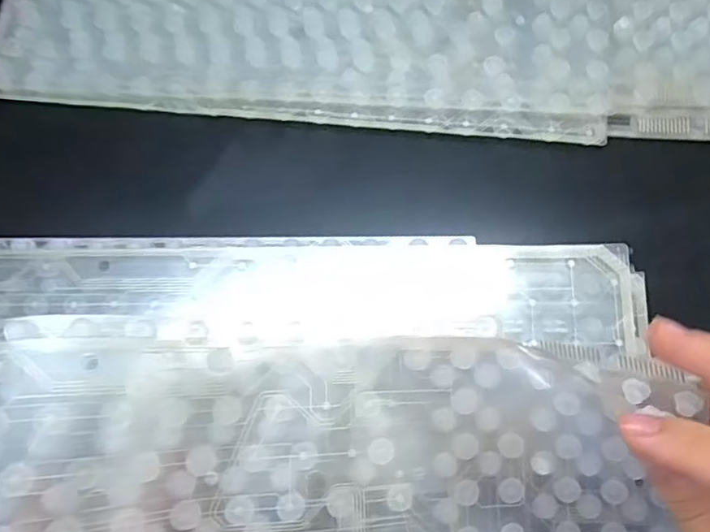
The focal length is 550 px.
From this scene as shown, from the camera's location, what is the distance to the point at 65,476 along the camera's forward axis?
0.202 meters

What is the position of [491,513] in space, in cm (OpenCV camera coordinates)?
(5.7, 10.4, 21.5)

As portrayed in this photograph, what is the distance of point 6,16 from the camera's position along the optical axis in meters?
0.355

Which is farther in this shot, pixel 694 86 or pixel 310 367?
pixel 694 86

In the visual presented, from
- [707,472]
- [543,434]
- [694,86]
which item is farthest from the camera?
[694,86]

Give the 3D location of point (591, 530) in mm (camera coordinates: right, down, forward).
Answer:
(99, 111, 209)

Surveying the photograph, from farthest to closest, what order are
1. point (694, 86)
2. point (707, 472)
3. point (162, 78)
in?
point (162, 78) > point (694, 86) > point (707, 472)

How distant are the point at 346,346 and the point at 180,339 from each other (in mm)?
64

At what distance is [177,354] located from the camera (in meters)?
0.224

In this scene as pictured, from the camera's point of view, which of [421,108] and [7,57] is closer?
[421,108]

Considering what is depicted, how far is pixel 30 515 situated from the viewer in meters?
0.197

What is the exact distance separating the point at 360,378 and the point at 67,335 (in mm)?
107

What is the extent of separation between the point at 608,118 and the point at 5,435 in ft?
0.939

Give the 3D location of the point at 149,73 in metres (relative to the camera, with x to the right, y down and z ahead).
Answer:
(-0.105, -0.100, 0.324)

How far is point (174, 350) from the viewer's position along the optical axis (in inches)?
8.82

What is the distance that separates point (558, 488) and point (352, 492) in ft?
0.281

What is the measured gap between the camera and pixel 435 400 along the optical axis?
225mm

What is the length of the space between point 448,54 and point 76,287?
0.217 meters

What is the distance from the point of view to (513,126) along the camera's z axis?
0.905 ft

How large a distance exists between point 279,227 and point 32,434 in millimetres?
133

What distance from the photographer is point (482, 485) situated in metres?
0.218

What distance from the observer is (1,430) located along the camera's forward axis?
204 mm

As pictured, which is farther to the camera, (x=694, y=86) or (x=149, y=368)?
(x=694, y=86)
